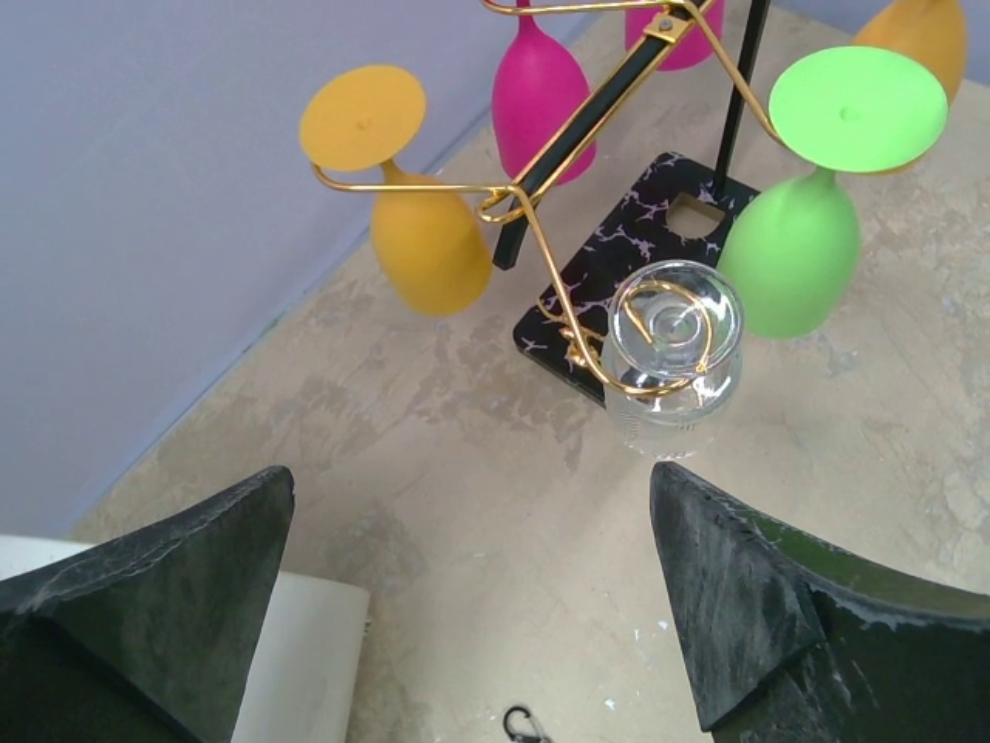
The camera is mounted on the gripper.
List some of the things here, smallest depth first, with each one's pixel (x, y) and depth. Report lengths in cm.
1. clear wine glass: [675, 325], 25.9 cm
2. green wine glass: [791, 256], 34.7 cm
3. pink wine glass: [539, 84], 42.6 cm

